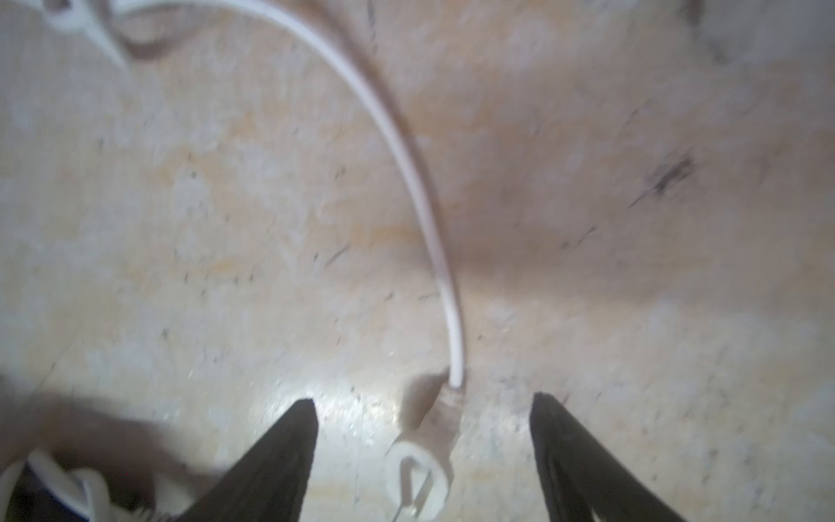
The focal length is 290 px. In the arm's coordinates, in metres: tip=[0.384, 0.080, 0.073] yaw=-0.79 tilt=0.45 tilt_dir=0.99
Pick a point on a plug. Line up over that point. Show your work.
Plug: at (415, 464)
Spot straight below the gripper: (433, 354)
Gap right in the image ≈ -0.007 m
Gap up in the image ≈ -0.045 m
Image right, in the arm's axes = (cos(yaw), sin(yaw)) = (cos(-0.79), sin(-0.79)) = (0.704, -0.710)
Image up, in the arm's axes = (-sin(yaw), cos(yaw)) = (0.710, 0.704)
Move = gap right · image right + gap up · image up = -0.007 · (0.704, -0.710) + (-0.045) · (0.710, 0.704) = (-0.037, -0.027) m
Target = tip + move = (0.384, 0.080) + (-0.037, -0.027) = (0.347, 0.053) m
Length of the move = √((-0.037)² + (-0.027)²) = 0.046 m
Lined up before moving (within 0.02 m)? 0.046 ≥ 0.02, so no
